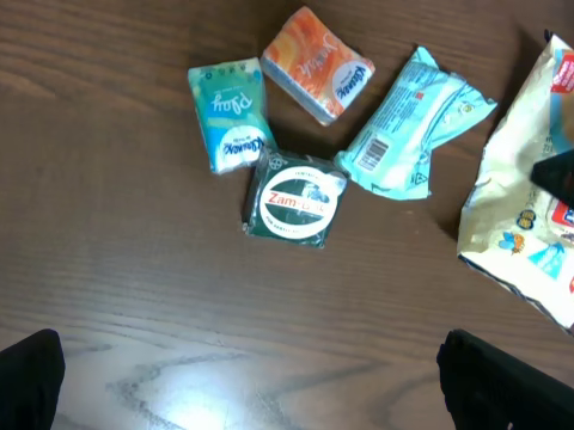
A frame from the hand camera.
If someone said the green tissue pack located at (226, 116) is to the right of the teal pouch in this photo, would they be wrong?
Yes
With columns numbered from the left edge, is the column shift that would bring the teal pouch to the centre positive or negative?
Negative
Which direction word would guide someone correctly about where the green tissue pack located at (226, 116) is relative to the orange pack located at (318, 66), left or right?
Left
